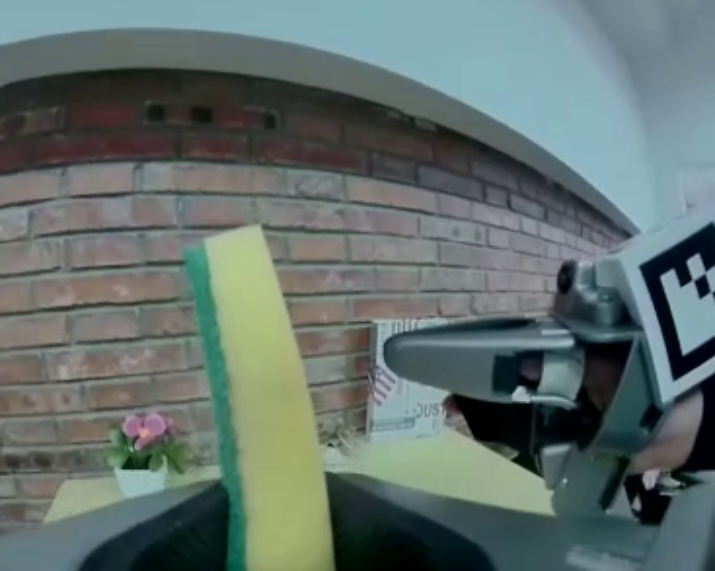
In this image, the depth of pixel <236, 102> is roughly 18.0 in.
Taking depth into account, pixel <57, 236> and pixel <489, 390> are 21.7 in apart.
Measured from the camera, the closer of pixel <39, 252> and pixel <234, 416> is pixel <234, 416>.
